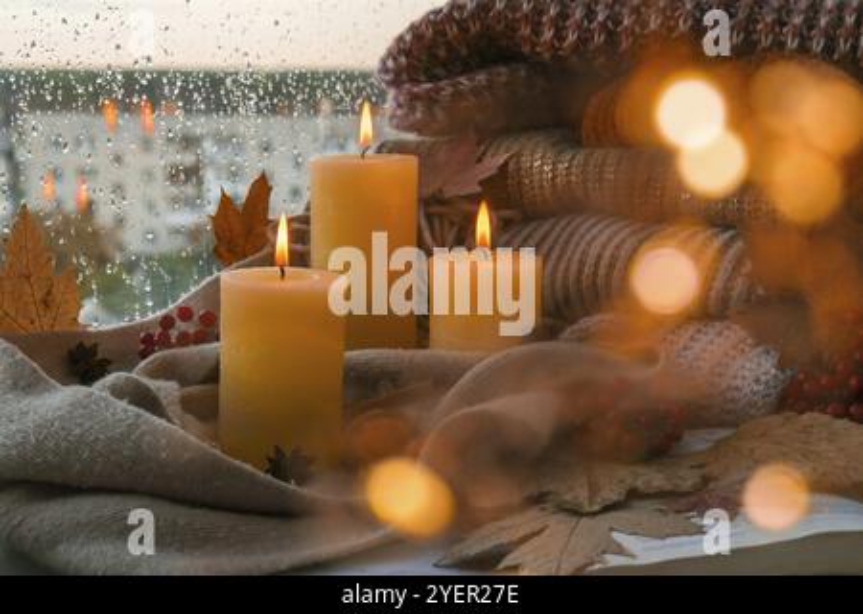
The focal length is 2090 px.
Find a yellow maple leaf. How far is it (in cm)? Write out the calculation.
Location: (242, 223)
Edge pixels: (223, 265), (265, 175)
Apparent size = sqrt((265 - 223)**2 + (265 - 175)**2) = 99 px
Actual size ~ 7.1 cm
Depth = focal length * actual size / apparent size = 2090 * 7.1 / 99 = 149.9 cm
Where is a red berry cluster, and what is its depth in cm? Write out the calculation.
Location: (179, 330)
Edge pixels: (140, 344), (217, 317)
Apparent size = sqrt((217 - 140)**2 + (344 - 317)**2) = 82 px
Actual size ~ 5.3 cm
Depth = focal length * actual size / apparent size = 2090 * 5.3 / 82 = 135.1 cm
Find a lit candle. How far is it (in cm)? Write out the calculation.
Location: (280, 361)
Edge pixels: (265, 465), (282, 215)
Apparent size = sqrt((282 - 265)**2 + (465 - 215)**2) = 251 px
Actual size ~ 13.9 cm
Depth = focal length * actual size / apparent size = 2090 * 13.9 / 251 = 115.7 cm
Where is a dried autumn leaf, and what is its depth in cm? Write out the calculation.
Location: (562, 540)
Edge pixels: (440, 563), (693, 522)
Apparent size = sqrt((693 - 440)**2 + (563 - 522)**2) = 256 px
Actual size ~ 13.0 cm
Depth = focal length * actual size / apparent size = 2090 * 13.0 / 256 = 106.1 cm
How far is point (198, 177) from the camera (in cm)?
176.6
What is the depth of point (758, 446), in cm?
117.6
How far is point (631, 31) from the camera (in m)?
1.37
